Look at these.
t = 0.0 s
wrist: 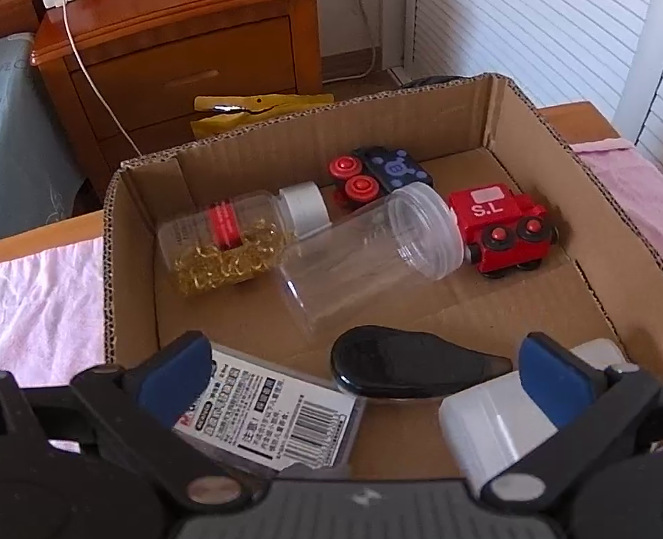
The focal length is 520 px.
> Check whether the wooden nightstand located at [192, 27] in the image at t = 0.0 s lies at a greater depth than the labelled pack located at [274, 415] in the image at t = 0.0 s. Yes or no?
yes
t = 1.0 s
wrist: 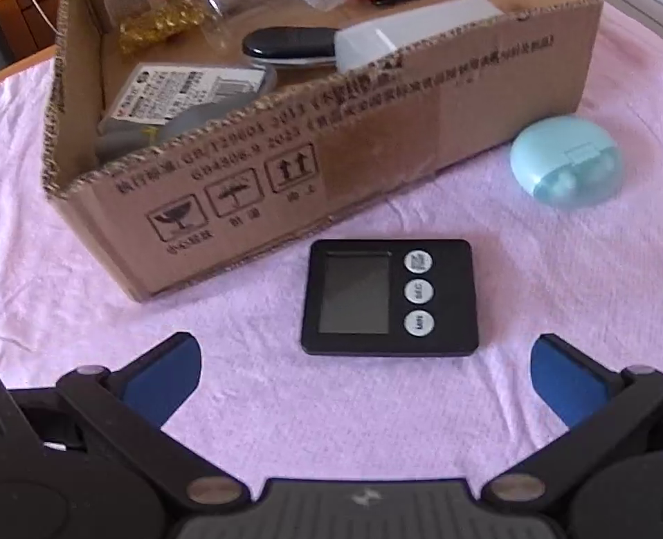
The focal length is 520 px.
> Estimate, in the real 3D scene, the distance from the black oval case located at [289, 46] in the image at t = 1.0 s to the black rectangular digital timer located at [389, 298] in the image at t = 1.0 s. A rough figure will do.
14cm
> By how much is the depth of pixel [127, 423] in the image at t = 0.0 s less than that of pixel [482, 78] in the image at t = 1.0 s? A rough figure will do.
12cm
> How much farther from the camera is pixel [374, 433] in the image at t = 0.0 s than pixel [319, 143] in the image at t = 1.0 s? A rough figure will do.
5cm
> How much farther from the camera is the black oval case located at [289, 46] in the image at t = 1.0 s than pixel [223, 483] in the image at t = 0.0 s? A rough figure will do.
19cm
